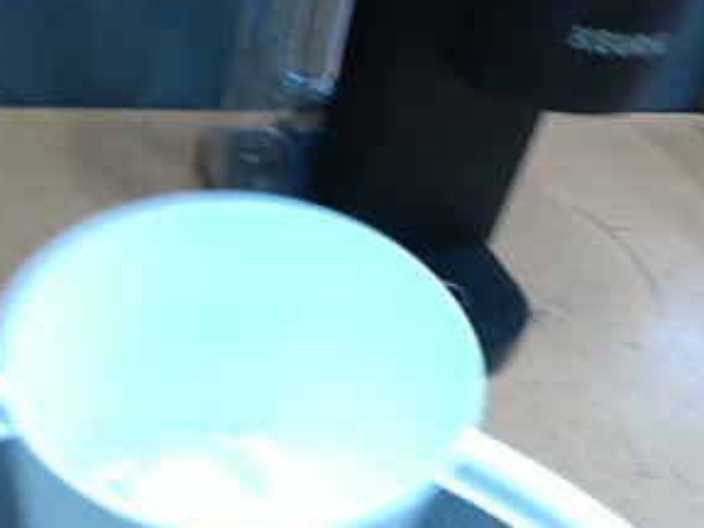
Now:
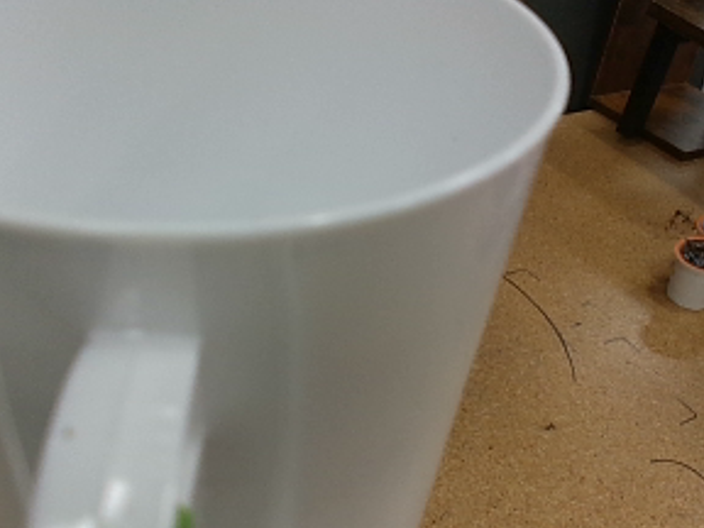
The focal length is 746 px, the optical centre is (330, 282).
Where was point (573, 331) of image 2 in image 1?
[666, 282]
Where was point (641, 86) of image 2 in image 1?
out of view
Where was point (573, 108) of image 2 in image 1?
[687, 111]
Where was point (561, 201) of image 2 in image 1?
[667, 182]
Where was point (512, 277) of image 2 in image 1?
[613, 232]
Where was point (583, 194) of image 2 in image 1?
[688, 180]
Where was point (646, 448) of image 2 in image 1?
out of view
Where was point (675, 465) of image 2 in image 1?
out of view
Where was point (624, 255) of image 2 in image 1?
out of view
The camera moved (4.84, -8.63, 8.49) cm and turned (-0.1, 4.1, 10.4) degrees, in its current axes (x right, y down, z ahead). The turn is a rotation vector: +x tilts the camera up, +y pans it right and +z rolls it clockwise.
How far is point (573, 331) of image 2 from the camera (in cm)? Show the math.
In image 1: (666, 282)
Lens distortion: small
Corrected for the turn = (666, 282) rotated by (0.1, -4.1, -10.4) degrees = (599, 227)
Shift in y = 227 - 331 = -104 px
Pixels from centre = 227 - 282 = -55 px
Depth = (focal length * move down - pixels from centre * move ahead) / shift = (746 * (-8.63) - (-55) * 8.49) / (-104) = (-6437.98 - (-466.95)) / (-104) = -5971.03 / (-104) = 57.4 cm
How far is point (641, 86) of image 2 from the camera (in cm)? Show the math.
In image 1: out of view, so can't triangulate
Estimated depth ~ 81.7 cm
